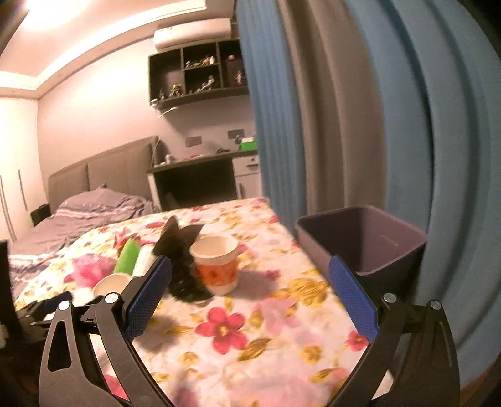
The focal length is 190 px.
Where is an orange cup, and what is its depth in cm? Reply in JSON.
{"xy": [218, 266], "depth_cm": 26.2}
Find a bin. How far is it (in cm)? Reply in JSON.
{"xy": [369, 244], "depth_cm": 44.9}
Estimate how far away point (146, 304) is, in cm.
7.1
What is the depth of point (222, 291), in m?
0.281
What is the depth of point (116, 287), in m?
0.215
